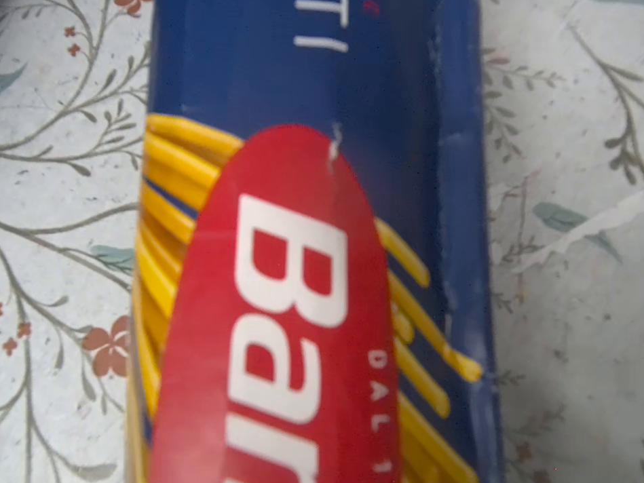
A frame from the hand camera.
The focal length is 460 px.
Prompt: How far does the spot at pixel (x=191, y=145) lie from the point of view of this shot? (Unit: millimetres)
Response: Close to 69 millimetres.

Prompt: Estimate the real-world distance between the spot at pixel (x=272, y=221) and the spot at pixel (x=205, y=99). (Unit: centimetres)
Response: roughly 2.2 centimetres

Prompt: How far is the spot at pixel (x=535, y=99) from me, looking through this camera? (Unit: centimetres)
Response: About 13.5 centimetres.

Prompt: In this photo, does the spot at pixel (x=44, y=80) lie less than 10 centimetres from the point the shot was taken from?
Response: no

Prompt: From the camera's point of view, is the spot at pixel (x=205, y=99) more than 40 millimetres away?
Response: yes

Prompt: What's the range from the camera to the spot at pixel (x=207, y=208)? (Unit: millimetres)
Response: Roughly 64 millimetres.

